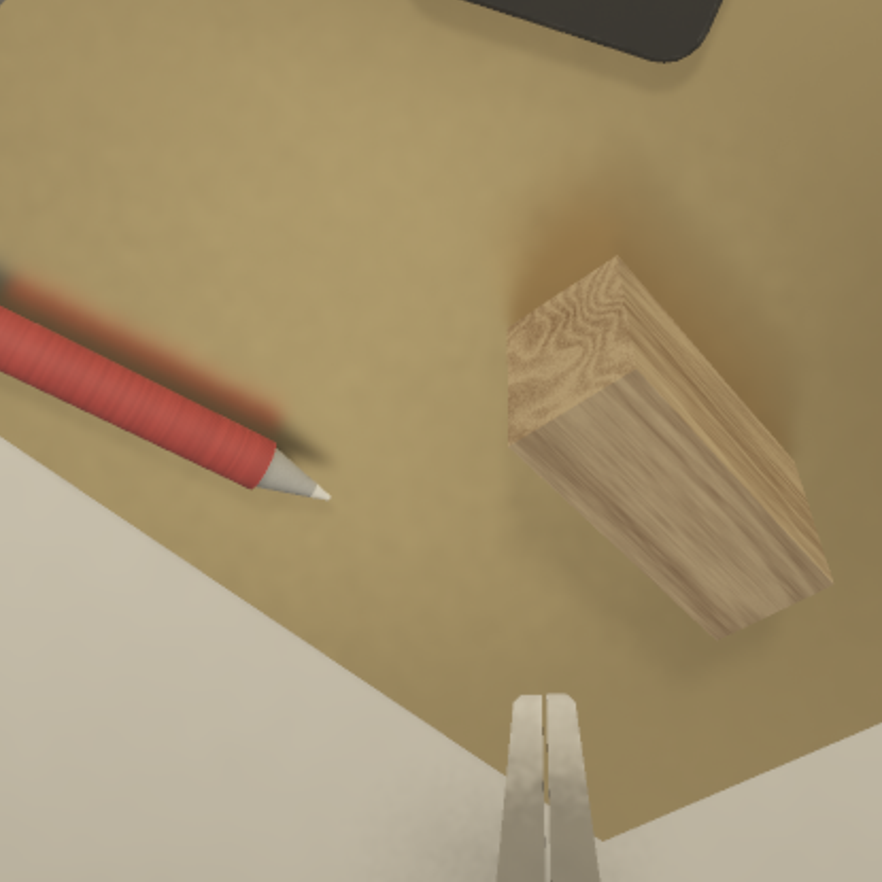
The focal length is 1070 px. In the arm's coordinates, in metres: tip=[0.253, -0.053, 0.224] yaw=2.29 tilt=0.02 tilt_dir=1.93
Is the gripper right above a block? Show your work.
Block: pixel (659, 453)
Spot straight below the gripper: (523, 162)
Offset right in the picture: about 0.031 m
Offset up in the picture: about -0.055 m
Picture right, in the arm's axes = (cos(yaw), sin(yaw)) = (cos(2.29), sin(2.29)) = (-0.659, 0.752)
Picture up, in the arm's axes = (-sin(yaw), cos(yaw)) = (-0.752, -0.659)
Move = offset right * picture right + offset up * picture up = 0.031 * (-0.659, 0.752) + (-0.055) * (-0.752, -0.659) = (0.021, 0.060) m
New position = tip + move = (0.253, -0.053) + (0.021, 0.060) = (0.274, 0.007) m
Length of the move = sqrt(0.021^2 + 0.060^2) = 0.064 m
Lined up (within 0.02 m)? 0.064 >= 0.02, so no
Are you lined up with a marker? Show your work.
Marker: pixel (111, 392)
Spot straight below the gripper: (523, 162)
Offset right in the picture: about -0.118 m
Offset up in the picture: about -0.059 m
Picture right, in the arm's axes = (cos(yaw), sin(yaw)) = (cos(2.29), sin(2.29)) = (-0.659, 0.752)
Picture up, in the arm's axes = (-sin(yaw), cos(yaw)) = (-0.752, -0.659)
Move = offset right * picture right + offset up * picture up = -0.118 * (-0.659, 0.752) + (-0.059) * (-0.752, -0.659) = (0.122, -0.050) m
New position = tip + move = (0.253, -0.053) + (0.122, -0.050) = (0.375, -0.103) m
Length of the move = sqrt(0.122^2 + (-0.050)^2) = 0.132 m
Lined up (within 0.02 m)? 0.132 >= 0.02, so no
